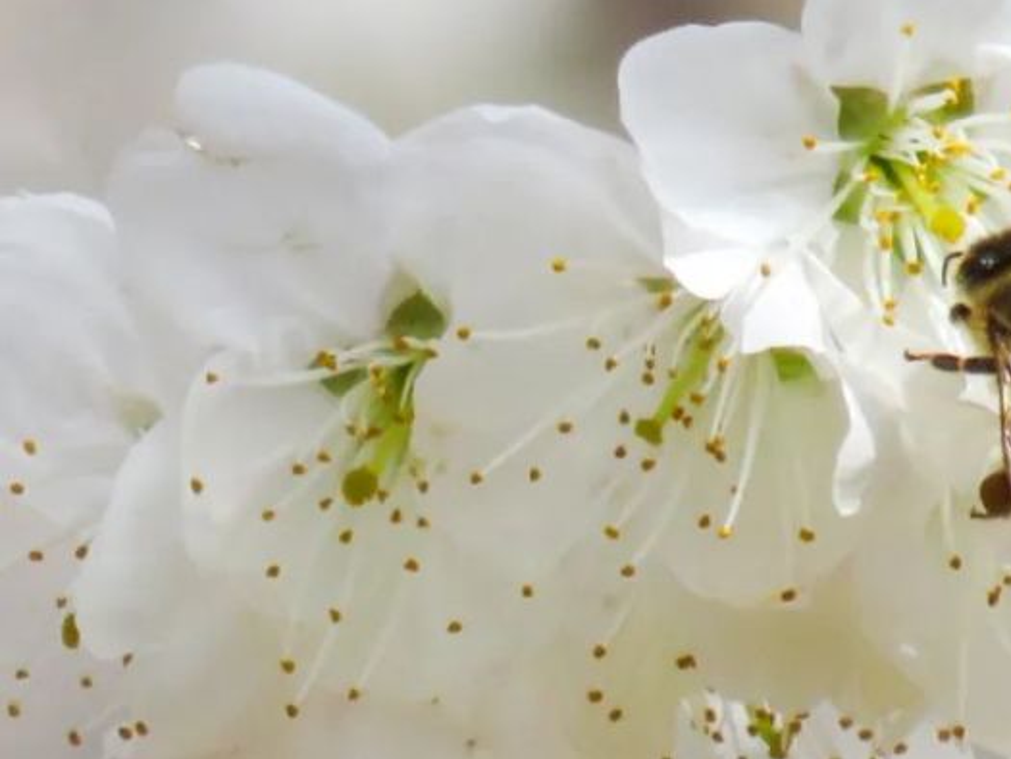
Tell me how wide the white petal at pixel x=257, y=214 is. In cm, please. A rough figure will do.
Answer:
1 cm.
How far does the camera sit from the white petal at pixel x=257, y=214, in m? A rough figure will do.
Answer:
0.15 m.
